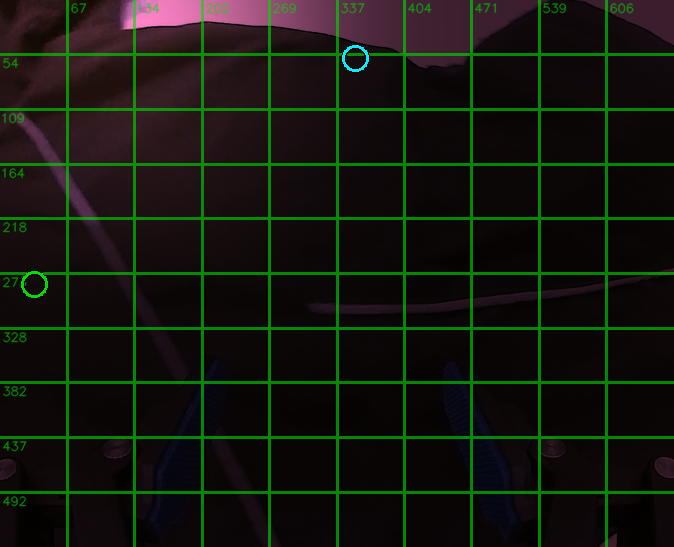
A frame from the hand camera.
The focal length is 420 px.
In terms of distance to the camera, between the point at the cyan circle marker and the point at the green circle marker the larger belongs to the point at the cyan circle marker.
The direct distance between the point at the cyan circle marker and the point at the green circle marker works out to nineteen centimetres.
